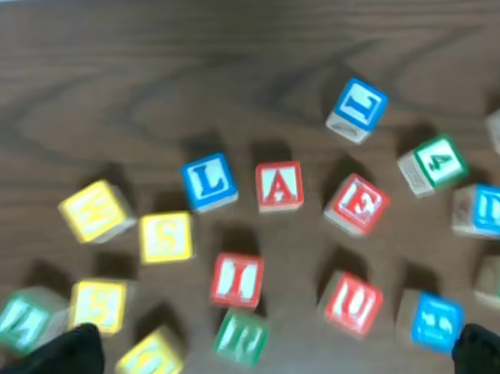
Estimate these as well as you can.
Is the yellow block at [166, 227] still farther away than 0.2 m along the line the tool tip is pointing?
No
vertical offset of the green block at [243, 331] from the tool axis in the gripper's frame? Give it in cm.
11 cm down
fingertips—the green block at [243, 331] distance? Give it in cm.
Approx. 16 cm
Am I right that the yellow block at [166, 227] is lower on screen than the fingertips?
No
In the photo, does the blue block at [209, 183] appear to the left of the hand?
Yes
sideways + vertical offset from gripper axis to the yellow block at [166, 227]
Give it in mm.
69 mm to the left, 49 mm down
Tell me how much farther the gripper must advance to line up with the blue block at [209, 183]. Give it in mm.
Approx. 167 mm
